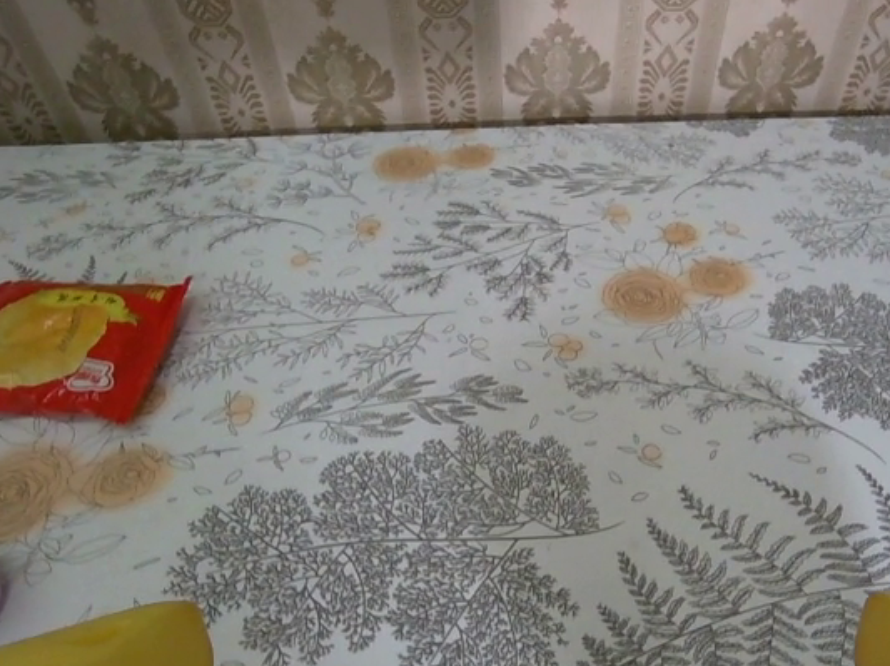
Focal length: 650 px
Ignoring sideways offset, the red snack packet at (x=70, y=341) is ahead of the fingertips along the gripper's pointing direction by 197 mm.
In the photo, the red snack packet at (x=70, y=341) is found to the left of the gripper.
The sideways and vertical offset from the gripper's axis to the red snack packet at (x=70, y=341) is 200 mm to the left and 32 mm down.
